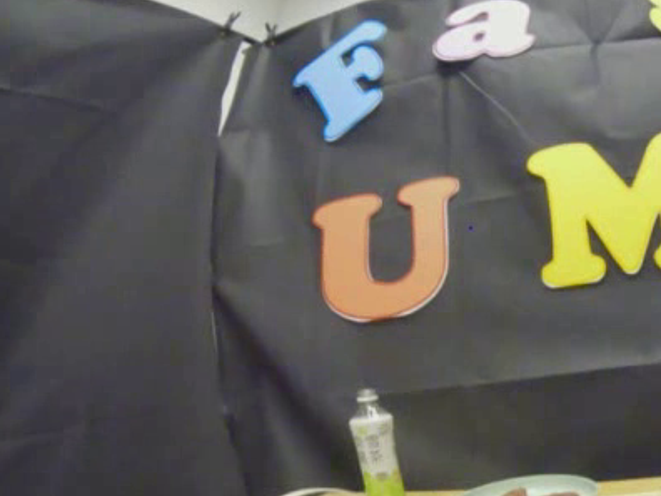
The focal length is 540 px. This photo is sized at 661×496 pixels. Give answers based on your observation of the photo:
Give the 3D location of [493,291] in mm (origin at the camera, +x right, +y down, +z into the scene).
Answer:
(286, 88, 907)

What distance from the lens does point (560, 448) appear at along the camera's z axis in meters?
0.76

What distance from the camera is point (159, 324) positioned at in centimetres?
106.1

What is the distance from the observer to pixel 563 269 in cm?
85.4

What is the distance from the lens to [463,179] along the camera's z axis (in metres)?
1.00

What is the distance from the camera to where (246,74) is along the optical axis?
4.719 ft

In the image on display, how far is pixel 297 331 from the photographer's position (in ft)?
3.52

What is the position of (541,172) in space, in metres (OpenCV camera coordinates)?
(0.368, -0.165, 0.931)

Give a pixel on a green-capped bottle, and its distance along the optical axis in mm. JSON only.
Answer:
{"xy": [376, 450], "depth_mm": 681}

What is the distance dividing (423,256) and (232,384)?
49.4 cm

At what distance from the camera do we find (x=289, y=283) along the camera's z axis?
3.658 ft

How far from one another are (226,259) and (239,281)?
0.07m

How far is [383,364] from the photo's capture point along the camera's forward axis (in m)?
0.97

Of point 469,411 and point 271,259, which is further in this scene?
point 271,259

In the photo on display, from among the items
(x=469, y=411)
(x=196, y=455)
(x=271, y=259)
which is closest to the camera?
(x=469, y=411)

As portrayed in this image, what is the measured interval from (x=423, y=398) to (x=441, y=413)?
0.05 m

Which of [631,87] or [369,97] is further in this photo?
[369,97]

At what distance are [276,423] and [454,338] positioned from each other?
1.402 ft
